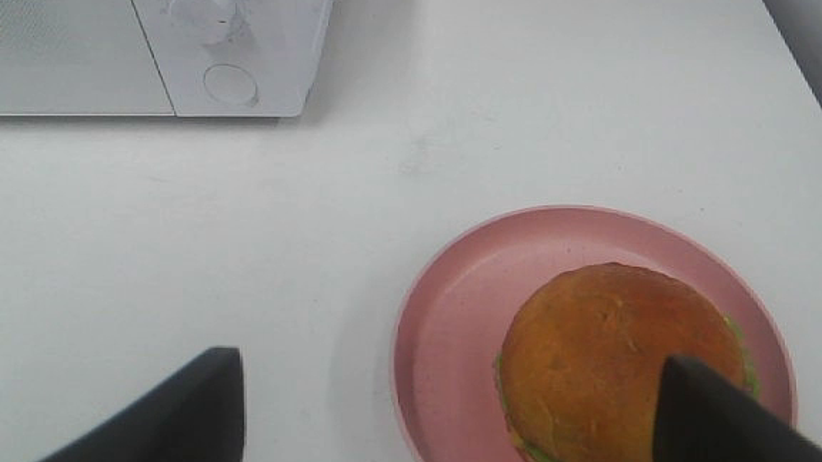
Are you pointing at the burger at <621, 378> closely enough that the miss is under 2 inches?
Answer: nope
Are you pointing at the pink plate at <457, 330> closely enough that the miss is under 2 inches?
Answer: nope
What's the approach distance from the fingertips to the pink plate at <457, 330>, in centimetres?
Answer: approximately 25.5 centimetres
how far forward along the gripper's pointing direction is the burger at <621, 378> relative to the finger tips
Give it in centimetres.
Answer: approximately 14.1 centimetres
